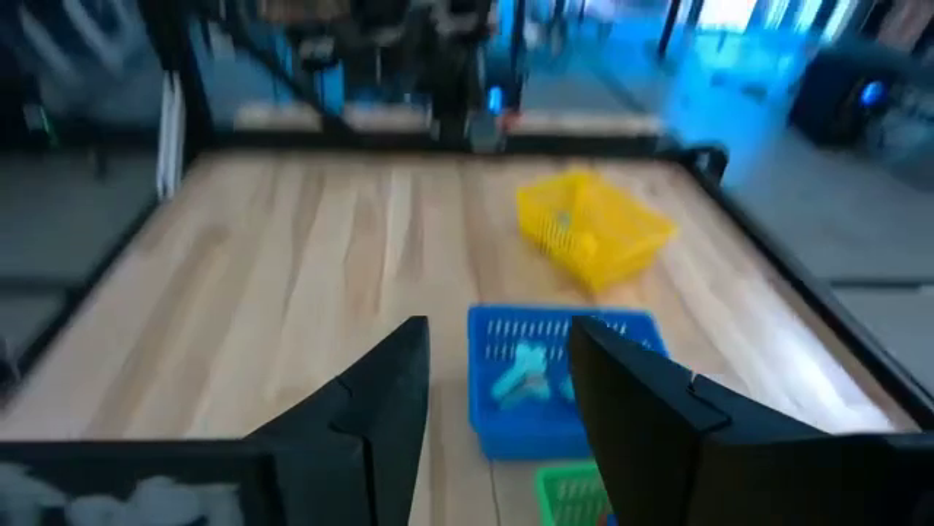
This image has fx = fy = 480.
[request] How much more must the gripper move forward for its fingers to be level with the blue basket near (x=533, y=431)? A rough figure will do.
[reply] About 6in along the axis.
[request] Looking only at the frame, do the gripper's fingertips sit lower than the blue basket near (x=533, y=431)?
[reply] No.
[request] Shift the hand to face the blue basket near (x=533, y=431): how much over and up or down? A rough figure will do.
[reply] The offset is 1in right and 6in down.
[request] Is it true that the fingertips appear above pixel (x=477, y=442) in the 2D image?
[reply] Yes.
